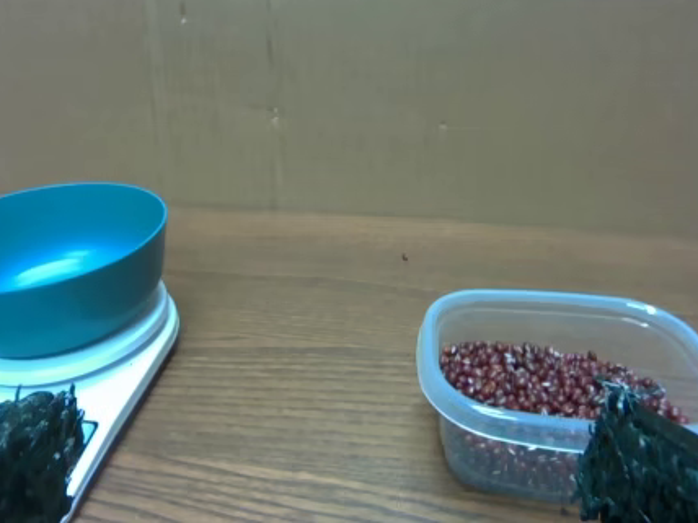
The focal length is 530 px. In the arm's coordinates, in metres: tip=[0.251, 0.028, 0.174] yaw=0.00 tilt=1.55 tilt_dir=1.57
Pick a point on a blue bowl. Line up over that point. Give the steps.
Blue bowl: at (2, 248)
Spot straight below the gripper: below the picture
Gap right in the picture ~ -0.263 m
Gap up in the picture ~ 0.289 m
Picture right, in the arm's axes = (cos(yaw), sin(yaw)) = (cos(0.00), sin(0.00)) = (1.000, 0.000)
Picture up, in the arm's axes = (-sin(yaw), cos(yaw)) = (0.000, 1.000)
Move = gap right * picture right + gap up * picture up = -0.263 * (1.000, 0.000) + 0.289 * (0.000, 1.000) = (-0.263, 0.289) m
Target = tip + move = (0.251, 0.028) + (-0.263, 0.289) = (-0.012, 0.317) m
Length of the move = sqrt((-0.263)**2 + 0.289**2) = 0.391 m
Lined up before the move (within 0.02 m)? 0.391 >= 0.02, so no
